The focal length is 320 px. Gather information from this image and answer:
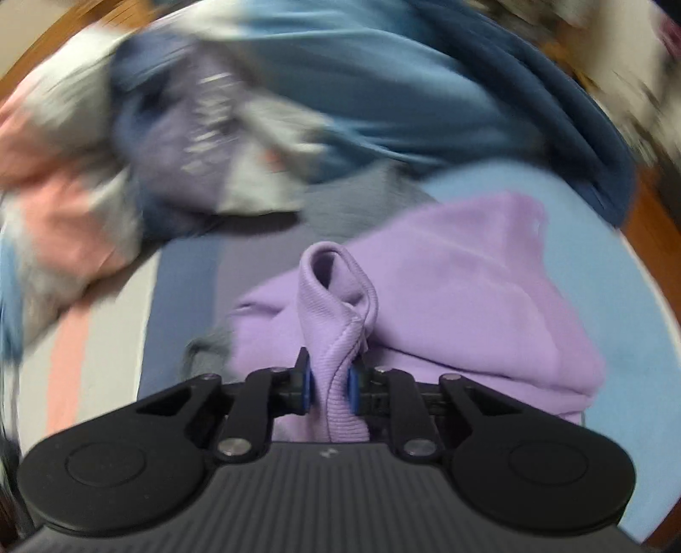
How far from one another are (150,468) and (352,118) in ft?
1.231

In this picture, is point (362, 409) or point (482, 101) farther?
point (482, 101)

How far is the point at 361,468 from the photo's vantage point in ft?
0.177

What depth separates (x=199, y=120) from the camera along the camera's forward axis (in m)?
0.357

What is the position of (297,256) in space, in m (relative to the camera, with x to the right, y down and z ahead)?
(-0.044, -0.029, 0.429)

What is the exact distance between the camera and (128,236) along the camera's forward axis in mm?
474

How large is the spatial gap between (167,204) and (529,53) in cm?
59.2

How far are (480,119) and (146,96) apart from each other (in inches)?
18.04

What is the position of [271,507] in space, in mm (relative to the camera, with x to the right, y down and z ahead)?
(-10, 40, 43)

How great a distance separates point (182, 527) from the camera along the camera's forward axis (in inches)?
1.37

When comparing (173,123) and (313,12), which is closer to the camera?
(313,12)

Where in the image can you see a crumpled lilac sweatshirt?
[477, 298]

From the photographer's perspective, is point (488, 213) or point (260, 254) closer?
point (488, 213)

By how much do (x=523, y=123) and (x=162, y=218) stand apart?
0.581 metres

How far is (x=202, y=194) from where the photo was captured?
408 millimetres

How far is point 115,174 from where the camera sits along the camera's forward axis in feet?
1.349

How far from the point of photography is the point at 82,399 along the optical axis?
1.345ft

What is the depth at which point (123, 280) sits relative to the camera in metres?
0.512
